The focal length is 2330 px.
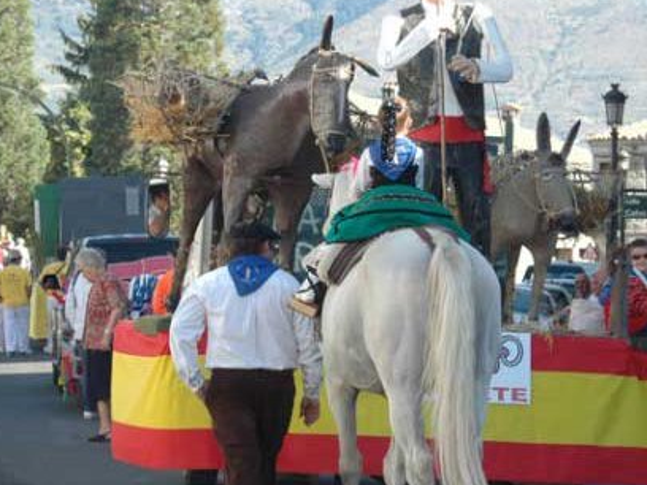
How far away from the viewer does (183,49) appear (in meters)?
78.1

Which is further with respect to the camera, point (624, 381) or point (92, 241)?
point (92, 241)

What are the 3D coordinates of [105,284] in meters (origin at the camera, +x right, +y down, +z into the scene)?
(-2.11, 0.41, 22.45)

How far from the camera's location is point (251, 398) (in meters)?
12.9

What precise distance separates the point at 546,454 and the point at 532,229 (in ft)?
8.10

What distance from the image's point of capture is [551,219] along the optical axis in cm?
1626

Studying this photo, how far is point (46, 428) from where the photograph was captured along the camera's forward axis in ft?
79.4

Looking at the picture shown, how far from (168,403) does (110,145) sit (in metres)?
64.4

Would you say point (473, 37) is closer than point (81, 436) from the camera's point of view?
Yes

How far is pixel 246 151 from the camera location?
15.6 m

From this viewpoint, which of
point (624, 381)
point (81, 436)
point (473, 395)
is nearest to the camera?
point (473, 395)

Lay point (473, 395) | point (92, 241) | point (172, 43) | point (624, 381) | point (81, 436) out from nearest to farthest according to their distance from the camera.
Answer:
point (473, 395) → point (624, 381) → point (81, 436) → point (92, 241) → point (172, 43)

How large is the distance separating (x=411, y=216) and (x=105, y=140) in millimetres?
66940

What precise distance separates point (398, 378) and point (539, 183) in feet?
15.5

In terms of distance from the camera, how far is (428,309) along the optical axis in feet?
39.1

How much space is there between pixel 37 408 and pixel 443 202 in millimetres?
13927

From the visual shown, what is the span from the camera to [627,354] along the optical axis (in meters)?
14.6

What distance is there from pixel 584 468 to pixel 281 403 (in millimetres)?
2361

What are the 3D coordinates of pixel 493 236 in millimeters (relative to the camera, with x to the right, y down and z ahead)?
(1204, -39, 16473)

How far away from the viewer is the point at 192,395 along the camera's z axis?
1469 cm

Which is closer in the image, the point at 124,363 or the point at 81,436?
the point at 124,363

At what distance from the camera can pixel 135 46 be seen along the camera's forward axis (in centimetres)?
7792

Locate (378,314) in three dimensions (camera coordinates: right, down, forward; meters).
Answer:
(0.28, 0.38, 12.10)
